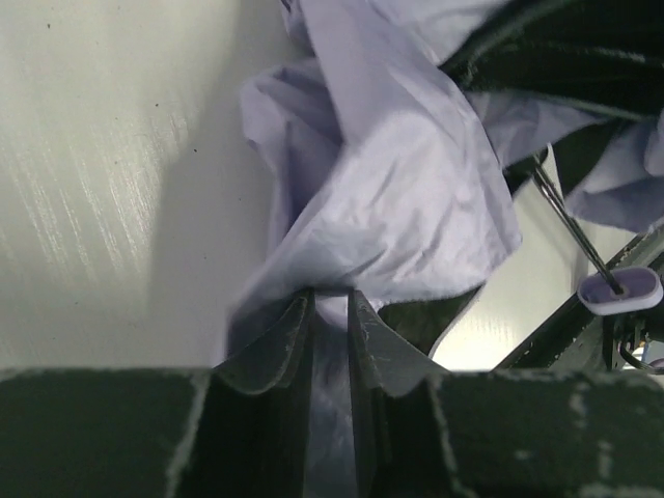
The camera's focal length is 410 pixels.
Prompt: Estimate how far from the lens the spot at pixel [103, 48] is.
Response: Roughly 0.109 metres

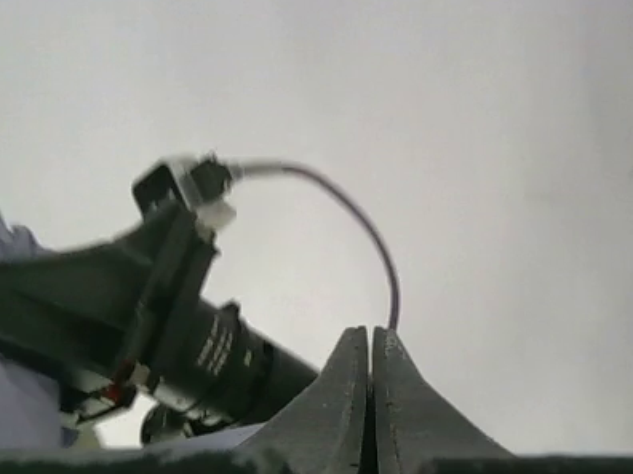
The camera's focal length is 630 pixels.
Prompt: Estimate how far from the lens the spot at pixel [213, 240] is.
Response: Roughly 0.312 metres

